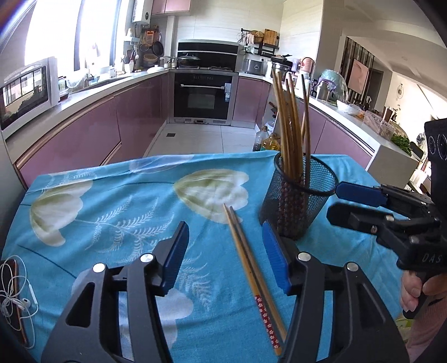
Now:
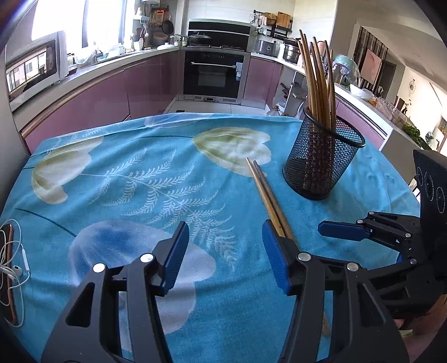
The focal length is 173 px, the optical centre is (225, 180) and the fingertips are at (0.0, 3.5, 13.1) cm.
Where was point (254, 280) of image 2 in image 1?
[227, 318]
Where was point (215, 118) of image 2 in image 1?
[195, 161]
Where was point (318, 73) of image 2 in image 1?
[293, 115]
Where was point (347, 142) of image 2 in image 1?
[315, 193]
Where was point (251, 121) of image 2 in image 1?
[230, 161]
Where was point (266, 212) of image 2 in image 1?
[239, 258]
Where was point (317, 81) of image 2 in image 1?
[291, 125]
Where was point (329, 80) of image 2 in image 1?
[304, 119]
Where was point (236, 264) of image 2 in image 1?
[210, 305]
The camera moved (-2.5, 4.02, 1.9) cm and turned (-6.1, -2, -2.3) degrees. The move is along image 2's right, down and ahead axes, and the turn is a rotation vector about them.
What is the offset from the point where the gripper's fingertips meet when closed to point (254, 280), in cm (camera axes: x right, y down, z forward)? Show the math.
Match in image 1: (227, 318)
Lens distortion: too large to triangulate
Estimated depth ≈ 13.3 cm
Right of the camera ≈ 2.6 cm
Down from the camera ≈ 8.9 cm
From the fingertips = (right, down, depth) - fingertips = (2.6, 8.9, 13.3) - (0.0, 3.5, 13.1) = (2.6, 5.4, 0.2) cm
Would closing now pinch that exact spot? no
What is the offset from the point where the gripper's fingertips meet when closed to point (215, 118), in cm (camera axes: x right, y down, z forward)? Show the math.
Match in image 1: (195, 161)
Lens distortion: too large to triangulate
Estimated depth ≈ 30.0 cm
Right of the camera ≈ -1.7 cm
Down from the camera ≈ -11.3 cm
From the fingertips = (right, down, depth) - fingertips = (-1.7, -11.3, 30.0) - (0.0, 3.5, 13.1) = (-1.7, -14.8, 16.9) cm
Would closing now pinch that exact spot? no
